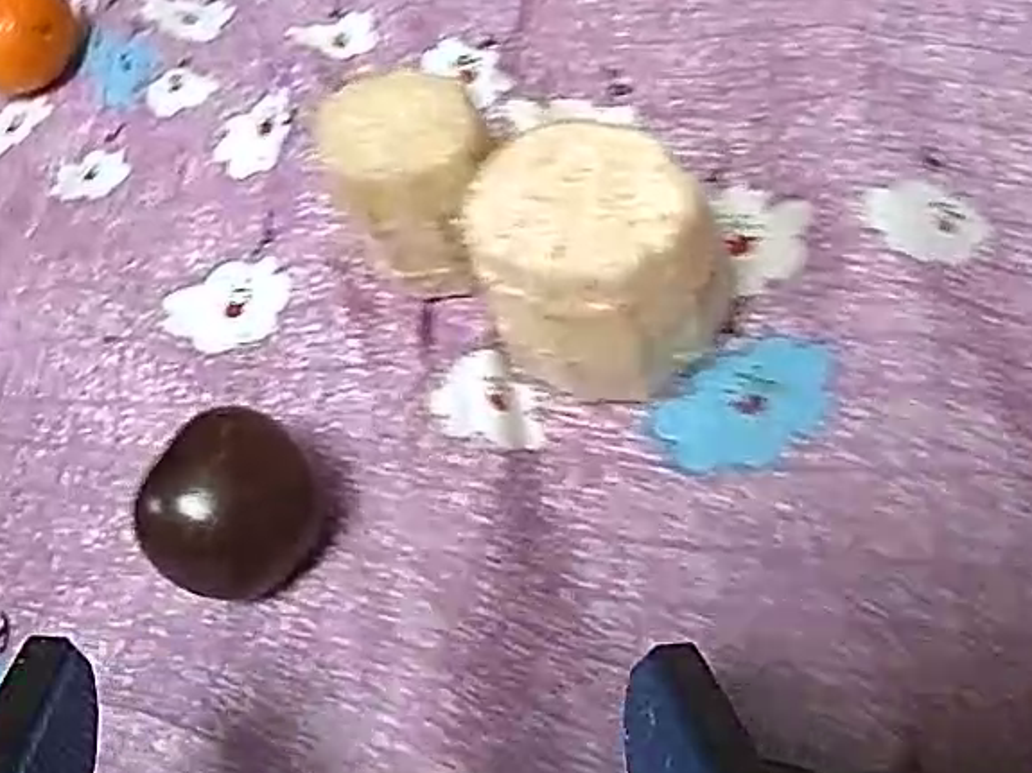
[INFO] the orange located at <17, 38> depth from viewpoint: 26.5 centimetres
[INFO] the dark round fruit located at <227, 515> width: 2.5 centimetres
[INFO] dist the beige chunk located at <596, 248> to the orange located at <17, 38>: 18.4 centimetres
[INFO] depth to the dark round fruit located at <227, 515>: 15.2 centimetres
